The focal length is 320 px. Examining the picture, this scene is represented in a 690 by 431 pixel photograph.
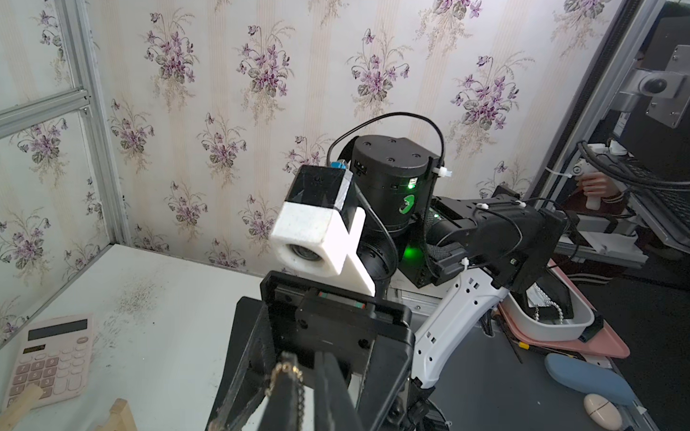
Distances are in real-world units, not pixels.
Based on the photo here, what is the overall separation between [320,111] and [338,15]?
0.587 feet

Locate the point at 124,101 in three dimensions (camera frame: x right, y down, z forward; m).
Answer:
(-0.528, -0.255, 0.691)

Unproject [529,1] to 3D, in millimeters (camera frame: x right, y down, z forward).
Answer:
(314, -348, 561)

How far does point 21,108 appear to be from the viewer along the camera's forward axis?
53.1cm

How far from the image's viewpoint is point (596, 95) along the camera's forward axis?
60.1 cm

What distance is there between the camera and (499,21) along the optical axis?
57.9 centimetres

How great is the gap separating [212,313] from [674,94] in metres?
0.951

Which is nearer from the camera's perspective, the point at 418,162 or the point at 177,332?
the point at 418,162

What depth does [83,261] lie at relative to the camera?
777 millimetres

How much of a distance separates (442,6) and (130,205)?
88.9 cm

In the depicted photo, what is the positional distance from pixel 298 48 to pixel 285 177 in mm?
279

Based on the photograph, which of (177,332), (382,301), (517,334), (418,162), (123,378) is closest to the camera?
(382,301)

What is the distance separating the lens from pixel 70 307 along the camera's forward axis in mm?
665

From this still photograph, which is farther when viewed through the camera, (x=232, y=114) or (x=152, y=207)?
(x=152, y=207)

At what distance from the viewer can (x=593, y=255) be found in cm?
118.7

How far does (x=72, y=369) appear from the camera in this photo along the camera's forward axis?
1.823 ft

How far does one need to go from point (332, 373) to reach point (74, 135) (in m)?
0.879

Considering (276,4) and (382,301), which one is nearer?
(382,301)

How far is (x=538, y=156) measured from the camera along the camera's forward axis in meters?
0.701

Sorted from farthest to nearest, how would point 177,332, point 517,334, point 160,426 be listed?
point 517,334, point 177,332, point 160,426

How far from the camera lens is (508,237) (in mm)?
375

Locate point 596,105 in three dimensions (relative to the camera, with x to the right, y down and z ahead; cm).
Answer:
(44.5, -18.8, 61.0)

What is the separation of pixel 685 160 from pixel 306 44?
2.104 ft
